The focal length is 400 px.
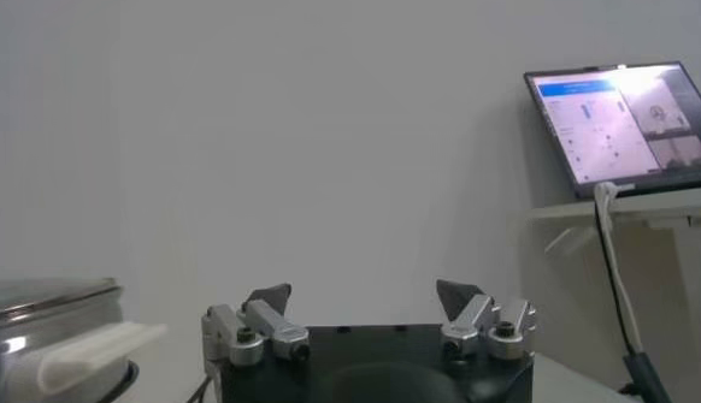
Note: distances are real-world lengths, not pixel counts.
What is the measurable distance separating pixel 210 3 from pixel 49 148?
0.330 metres

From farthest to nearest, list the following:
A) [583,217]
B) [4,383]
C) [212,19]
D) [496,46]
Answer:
[496,46], [212,19], [583,217], [4,383]

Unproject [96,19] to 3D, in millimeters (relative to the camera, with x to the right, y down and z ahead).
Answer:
(-389, -279, 614)

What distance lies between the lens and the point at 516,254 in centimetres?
69.7

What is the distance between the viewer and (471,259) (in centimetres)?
68.3

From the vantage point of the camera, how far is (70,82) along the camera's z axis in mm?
602

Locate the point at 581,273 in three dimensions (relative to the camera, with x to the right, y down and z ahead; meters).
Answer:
(0.403, 0.126, 0.687)

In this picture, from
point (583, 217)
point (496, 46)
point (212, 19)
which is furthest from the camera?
point (496, 46)

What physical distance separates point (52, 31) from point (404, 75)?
0.549 meters

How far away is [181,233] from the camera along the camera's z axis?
2.017 feet

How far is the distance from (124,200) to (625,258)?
76.7 centimetres

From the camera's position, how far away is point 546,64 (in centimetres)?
74.3

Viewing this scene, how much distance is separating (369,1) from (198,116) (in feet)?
1.146

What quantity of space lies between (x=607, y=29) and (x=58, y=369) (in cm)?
96.8

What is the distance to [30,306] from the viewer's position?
23.9cm

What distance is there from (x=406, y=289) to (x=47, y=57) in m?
0.658

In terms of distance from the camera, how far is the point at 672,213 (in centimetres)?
48.3

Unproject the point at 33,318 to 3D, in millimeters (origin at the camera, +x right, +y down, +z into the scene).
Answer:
(-189, 69, 238)

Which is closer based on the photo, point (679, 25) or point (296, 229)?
point (296, 229)

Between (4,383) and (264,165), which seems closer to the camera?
(4,383)

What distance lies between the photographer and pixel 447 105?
2.292 feet

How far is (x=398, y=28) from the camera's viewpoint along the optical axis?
694 millimetres

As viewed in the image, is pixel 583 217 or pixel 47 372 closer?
pixel 47 372
